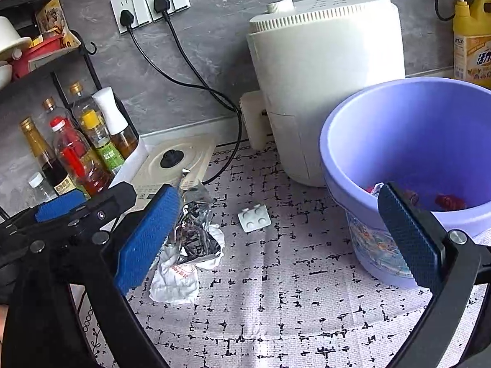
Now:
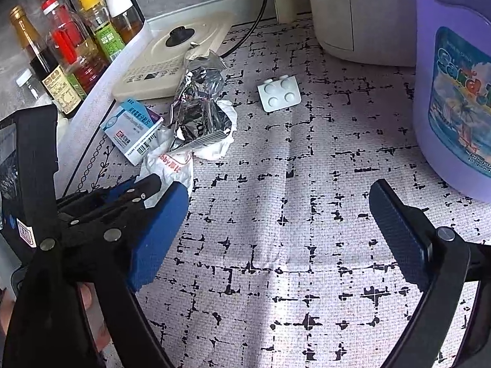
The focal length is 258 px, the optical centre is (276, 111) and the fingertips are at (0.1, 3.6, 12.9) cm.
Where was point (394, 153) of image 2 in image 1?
[338, 259]
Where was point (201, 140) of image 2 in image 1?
[200, 259]
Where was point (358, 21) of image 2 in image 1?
[310, 161]
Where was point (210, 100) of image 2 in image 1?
[204, 230]
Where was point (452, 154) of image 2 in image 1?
[370, 263]
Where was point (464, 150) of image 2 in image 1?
[374, 262]
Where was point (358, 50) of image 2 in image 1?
[314, 179]
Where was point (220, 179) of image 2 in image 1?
[216, 282]
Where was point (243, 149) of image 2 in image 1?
[231, 260]
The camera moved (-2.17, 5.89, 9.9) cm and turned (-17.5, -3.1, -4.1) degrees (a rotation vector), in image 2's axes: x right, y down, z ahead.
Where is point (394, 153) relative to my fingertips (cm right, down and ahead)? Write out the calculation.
Same point in image 1: (338, 259)
Lens distortion: large, but it has little effect on this depth
Without the rotation = (338, 259) rotated by (17.5, 3.1, 4.1) degrees = (338, 173)
Shift in x = 338 − 394 = -56 px
Pixels from centre = 338 − 276 = 62 px
Depth = (focal length × move right − pixels from centre × move ahead) / shift = (258 × (-2.17) − 62 × 9.9) / (-56) = (-559.86 − 613.8) / (-56) = -1173.66 / (-56) = 21.0 cm
Right of the camera ≈ 10.4 cm
Down from the camera ≈ 3.8 cm
Offset = (right, down, depth) − fingertips = (10.4, 3.8, 21.0) − (0.1, 3.6, 12.9) = (10.3, 0.2, 8.1) cm
Between the fingers? no
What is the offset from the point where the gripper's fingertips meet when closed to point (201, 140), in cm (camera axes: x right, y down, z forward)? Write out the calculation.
Same point in image 1: (200, 259)
Lens distortion: too large to triangulate
Estimated depth ≈ 22.4 cm
Right of the camera ≈ -6.7 cm
Down from the camera ≈ 2.7 cm
Offset = (right, down, depth) − fingertips = (-6.7, 2.7, 22.4) − (0.1, 3.6, 12.9) = (-6.8, -0.9, 9.5) cm
Between the fingers? no
